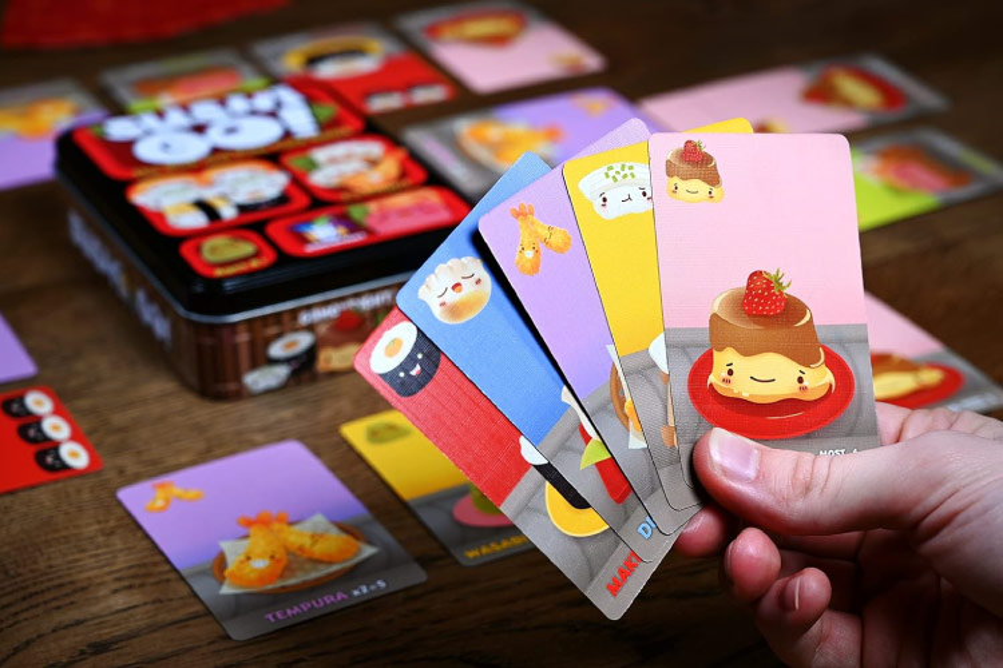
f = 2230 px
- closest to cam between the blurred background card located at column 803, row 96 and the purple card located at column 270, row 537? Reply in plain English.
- The purple card, it seems.
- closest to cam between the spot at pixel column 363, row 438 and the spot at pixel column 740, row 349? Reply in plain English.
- The spot at pixel column 740, row 349, it seems.
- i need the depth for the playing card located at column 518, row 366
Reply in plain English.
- Maybe 54.8 cm.
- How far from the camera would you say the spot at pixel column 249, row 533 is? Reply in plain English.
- Looks like 59.7 cm.
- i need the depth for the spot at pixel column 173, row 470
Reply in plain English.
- Depth: 62.7 cm.
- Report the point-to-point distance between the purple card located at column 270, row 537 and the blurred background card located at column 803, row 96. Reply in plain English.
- ~32.7 cm
